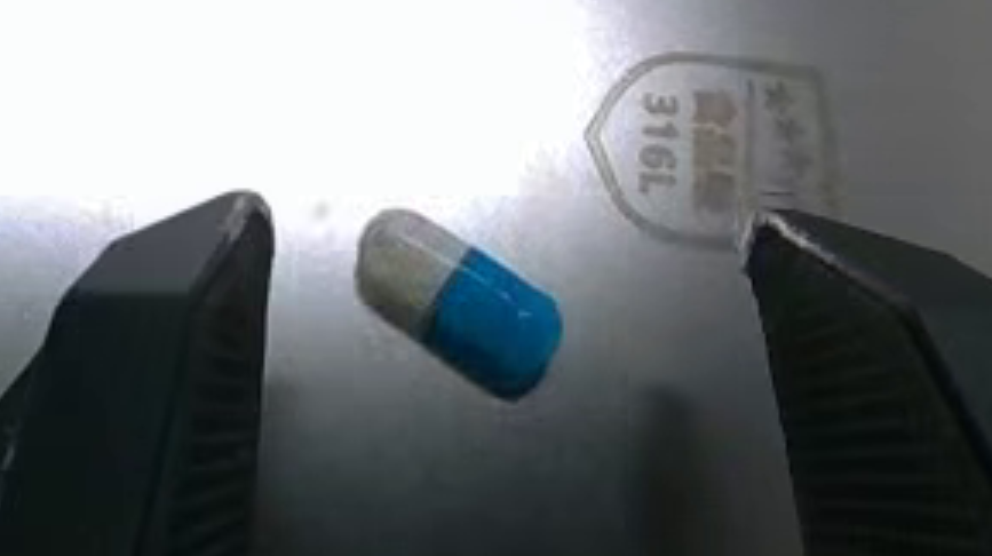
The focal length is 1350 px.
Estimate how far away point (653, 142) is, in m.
0.123
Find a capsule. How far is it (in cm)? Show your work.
Position in the image: (444, 293)
Endpoints: (361, 233), (547, 363)
Apparent size = √((547 - 361)² + (363 - 233)²) = 227 px
Physical size ≈ 1.9 cm
Depth = focal length · physical size / apparent size = 1350 · 1.9 / 227 = 11.3 cm
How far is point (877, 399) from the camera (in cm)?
7.9
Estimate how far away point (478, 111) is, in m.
0.122
